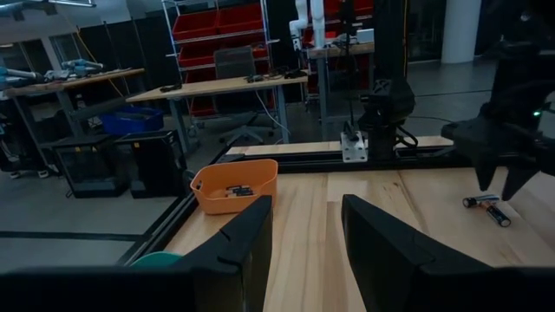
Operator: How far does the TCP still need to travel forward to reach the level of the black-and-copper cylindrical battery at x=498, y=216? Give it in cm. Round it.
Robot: 25
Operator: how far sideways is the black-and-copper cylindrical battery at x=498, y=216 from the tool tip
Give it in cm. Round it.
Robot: right by 30
